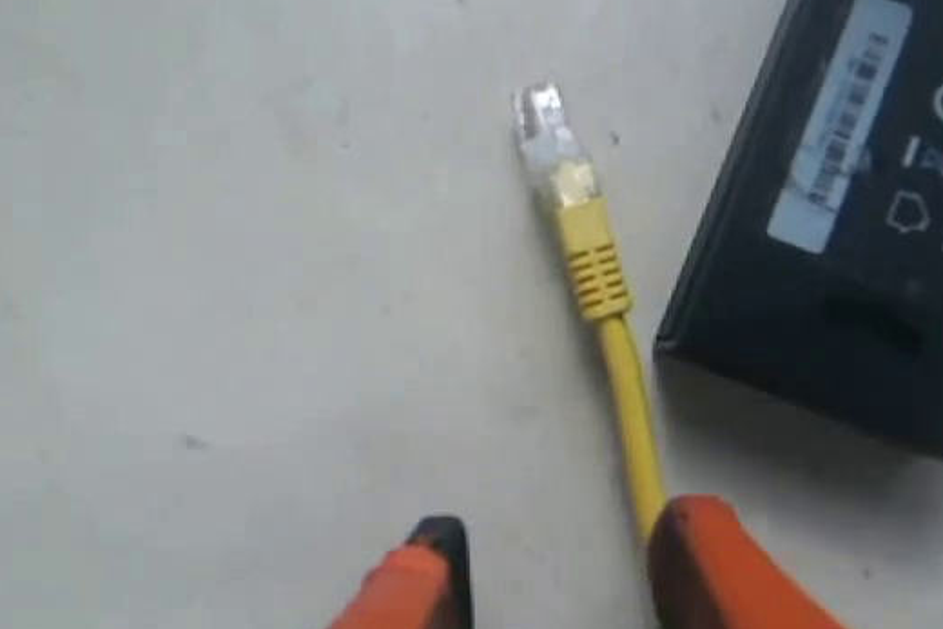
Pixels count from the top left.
Question: Gripper vs the black network box @ (909, 187) in the camera picture: move up or move down to point straight at it?
1) up 2) down
Answer: 1

Question: In which lateral direction, left or right, does the black network box @ (909, 187) sit relative to the gripper?
1) right 2) left
Answer: 1

Question: How far is the black network box @ (909, 187) beyond where the jaws currently end, along the gripper axis?
1) 3.8 cm 2) 7.3 cm 3) 14.0 cm
Answer: 1

